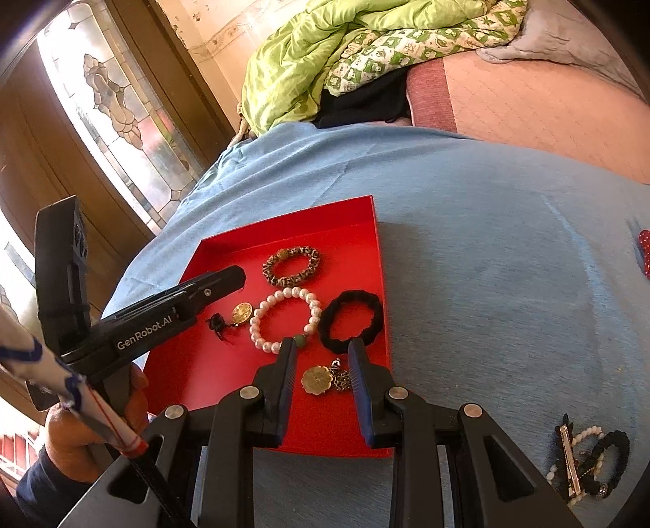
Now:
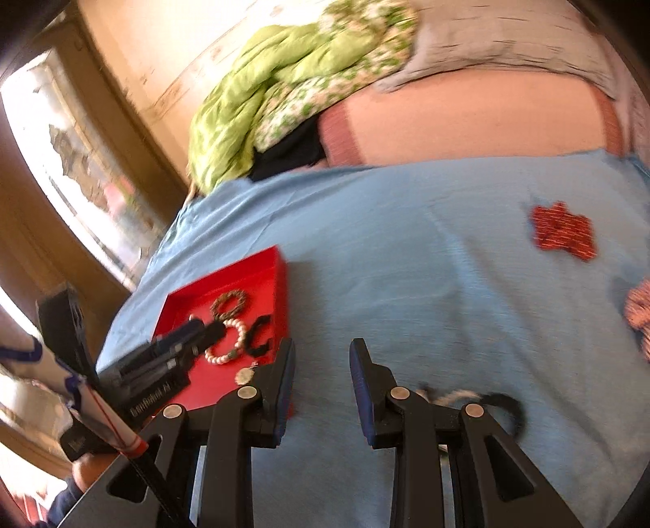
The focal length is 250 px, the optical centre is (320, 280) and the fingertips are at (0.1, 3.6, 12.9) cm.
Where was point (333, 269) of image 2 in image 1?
[446, 242]
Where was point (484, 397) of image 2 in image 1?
[608, 434]
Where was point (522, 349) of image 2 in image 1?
[637, 384]
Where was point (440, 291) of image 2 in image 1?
[574, 301]
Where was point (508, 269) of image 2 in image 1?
[628, 292]
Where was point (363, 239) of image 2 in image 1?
[480, 215]
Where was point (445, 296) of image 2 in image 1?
[580, 308]
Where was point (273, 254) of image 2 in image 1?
[368, 205]
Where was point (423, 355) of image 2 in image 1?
[563, 379]
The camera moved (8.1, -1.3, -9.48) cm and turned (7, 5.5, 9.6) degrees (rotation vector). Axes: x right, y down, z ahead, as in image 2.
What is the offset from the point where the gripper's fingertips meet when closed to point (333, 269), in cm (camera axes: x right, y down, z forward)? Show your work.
Same point in image 1: (446, 242)
Lens distortion: too large to triangulate
Depth by eye ≈ 32.9 cm
Right of the camera = (x − centre x) × depth / focal length = (333 − 320) × 32.9 / 250 = 1.7 cm
Down from the camera = (y − centre y) × depth / focal length = (269 − 280) × 32.9 / 250 = -1.4 cm
Offset = (right, down, depth) − fingertips = (1.7, -1.4, 32.9) − (0.1, 3.6, 12.9) = (1.6, -5.0, 20.0) cm
If I closed now, would that point be between the fingertips? no
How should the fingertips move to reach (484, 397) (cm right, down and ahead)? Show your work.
Same point in image 1: (608, 434)
Lens distortion: too large to triangulate
Depth by eye ≈ 15.2 cm
Right of the camera ≈ 13.2 cm
Down from the camera ≈ 9.4 cm
Offset = (right, down, depth) − fingertips = (13.2, 9.4, 15.2) − (0.1, 3.6, 12.9) = (13.1, 5.8, 2.3) cm
If I closed now, would that point be between the fingertips? no
